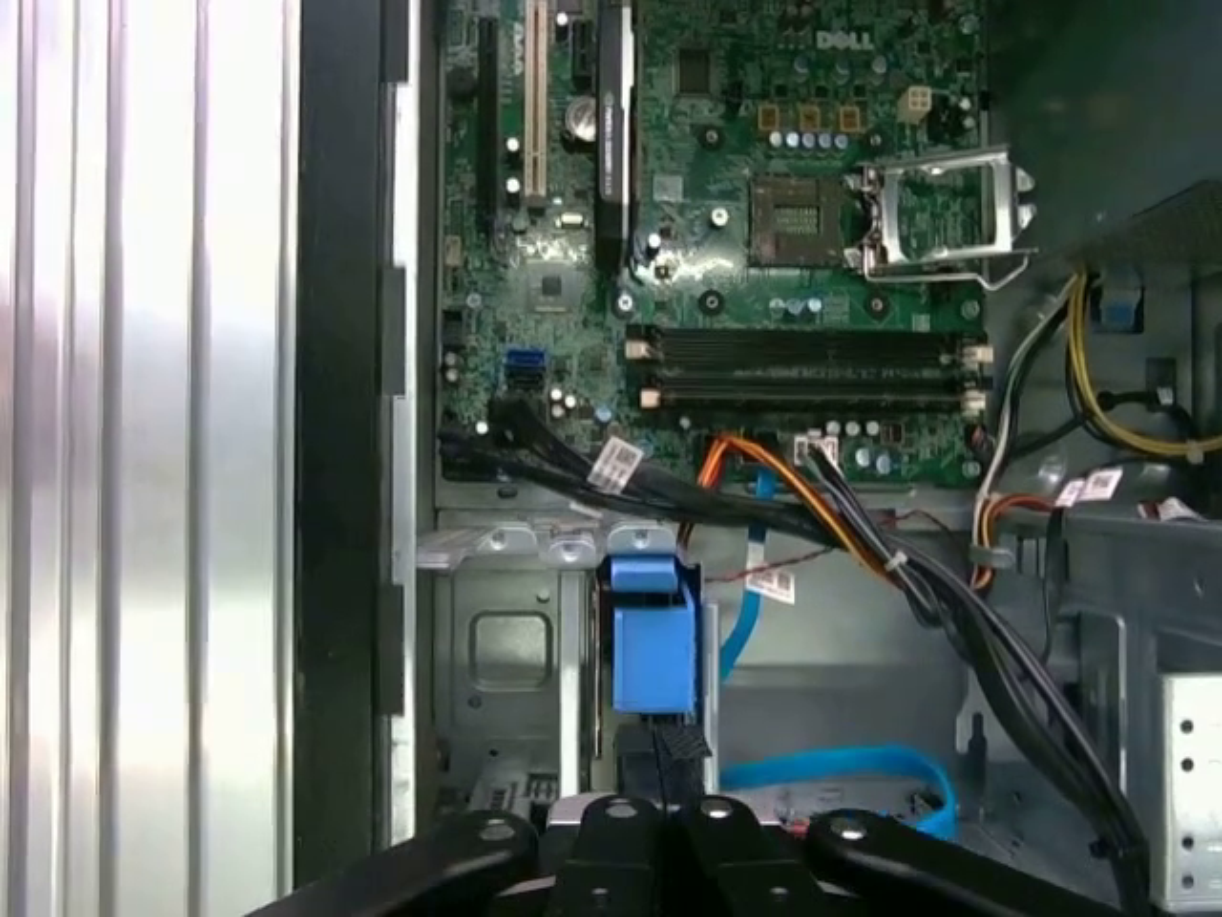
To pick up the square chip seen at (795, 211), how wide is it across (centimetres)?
3.9 centimetres.
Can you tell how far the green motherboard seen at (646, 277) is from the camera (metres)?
0.336 metres.
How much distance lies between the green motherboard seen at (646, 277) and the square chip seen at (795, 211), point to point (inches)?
2.9 inches.
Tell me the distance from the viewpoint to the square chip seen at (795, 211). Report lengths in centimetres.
33.8 centimetres.
